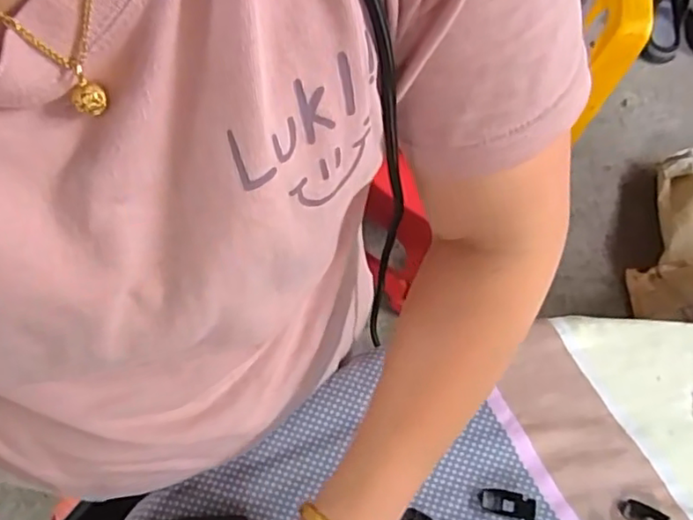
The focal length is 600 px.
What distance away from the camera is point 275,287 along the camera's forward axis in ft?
0.852

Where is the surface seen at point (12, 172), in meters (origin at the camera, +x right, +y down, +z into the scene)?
(-0.111, -0.029, 0.191)

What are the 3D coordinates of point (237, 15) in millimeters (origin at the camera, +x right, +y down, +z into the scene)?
(-33, -71, 178)

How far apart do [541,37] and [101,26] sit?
0.165 m

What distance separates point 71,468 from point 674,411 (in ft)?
1.510

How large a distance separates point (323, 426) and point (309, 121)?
0.315 metres

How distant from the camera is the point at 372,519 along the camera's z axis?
0.351m

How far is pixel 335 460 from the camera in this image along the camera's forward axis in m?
0.457

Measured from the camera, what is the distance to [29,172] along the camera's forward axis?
0.194 metres

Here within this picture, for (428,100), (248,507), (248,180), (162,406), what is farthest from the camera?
(248,507)

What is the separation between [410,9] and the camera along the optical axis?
0.220 meters

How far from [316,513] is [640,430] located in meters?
0.280

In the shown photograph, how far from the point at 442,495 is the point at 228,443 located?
0.186 metres

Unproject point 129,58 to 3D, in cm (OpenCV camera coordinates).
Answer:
(-6.8, -6.2, 18.6)

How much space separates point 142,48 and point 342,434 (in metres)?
0.353

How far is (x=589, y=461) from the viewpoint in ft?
1.551

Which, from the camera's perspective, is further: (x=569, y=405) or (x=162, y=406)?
(x=569, y=405)

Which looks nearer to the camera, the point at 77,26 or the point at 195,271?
the point at 77,26

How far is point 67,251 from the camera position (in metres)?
0.204

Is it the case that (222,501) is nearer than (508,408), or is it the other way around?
(222,501)

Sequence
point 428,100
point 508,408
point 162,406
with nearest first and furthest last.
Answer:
1. point 428,100
2. point 162,406
3. point 508,408

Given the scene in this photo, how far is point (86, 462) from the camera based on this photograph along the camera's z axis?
13.33 inches

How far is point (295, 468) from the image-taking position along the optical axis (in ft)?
1.477
